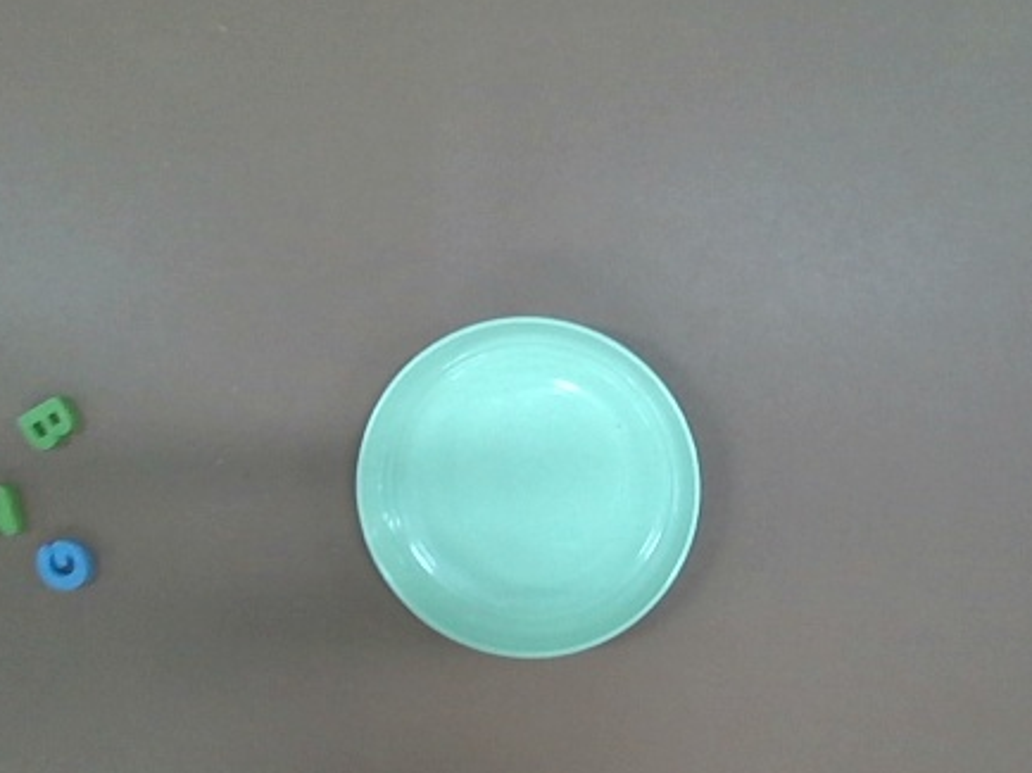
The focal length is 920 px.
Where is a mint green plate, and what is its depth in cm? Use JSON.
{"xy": [526, 486], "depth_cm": 55.2}
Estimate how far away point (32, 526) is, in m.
0.571
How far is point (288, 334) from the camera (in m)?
0.542
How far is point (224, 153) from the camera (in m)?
0.523
